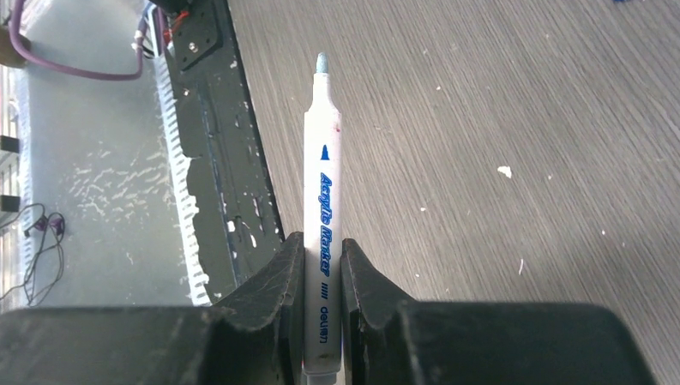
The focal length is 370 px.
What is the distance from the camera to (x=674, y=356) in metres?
0.202

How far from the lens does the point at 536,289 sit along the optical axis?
238mm

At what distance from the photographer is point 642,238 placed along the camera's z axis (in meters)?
0.217

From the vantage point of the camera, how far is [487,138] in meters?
0.267

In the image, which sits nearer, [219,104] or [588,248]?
[588,248]

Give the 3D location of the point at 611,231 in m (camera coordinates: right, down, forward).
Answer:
(0.163, 0.024, 0.224)

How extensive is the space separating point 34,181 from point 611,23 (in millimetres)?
772

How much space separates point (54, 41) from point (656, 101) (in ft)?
2.754

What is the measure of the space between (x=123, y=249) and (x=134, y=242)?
23 millimetres

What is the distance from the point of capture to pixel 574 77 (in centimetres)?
24.7

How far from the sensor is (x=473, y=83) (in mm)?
278

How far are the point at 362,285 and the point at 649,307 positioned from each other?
0.211 meters

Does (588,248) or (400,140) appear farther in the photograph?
(400,140)

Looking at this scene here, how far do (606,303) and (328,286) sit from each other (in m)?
0.197

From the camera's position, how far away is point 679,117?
0.218 metres

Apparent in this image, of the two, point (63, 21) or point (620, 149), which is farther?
point (63, 21)

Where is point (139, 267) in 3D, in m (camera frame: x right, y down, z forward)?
(-0.239, 0.089, 0.431)

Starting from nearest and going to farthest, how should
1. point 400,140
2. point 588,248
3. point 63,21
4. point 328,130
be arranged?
point 328,130 < point 588,248 < point 400,140 < point 63,21

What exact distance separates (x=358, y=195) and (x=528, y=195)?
4.98 inches

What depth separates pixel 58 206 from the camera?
1.789 feet

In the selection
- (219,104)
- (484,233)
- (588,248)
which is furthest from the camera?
(219,104)

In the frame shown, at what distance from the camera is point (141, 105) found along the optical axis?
1.574ft

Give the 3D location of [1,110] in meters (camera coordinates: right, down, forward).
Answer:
(-0.661, -0.161, 0.704)
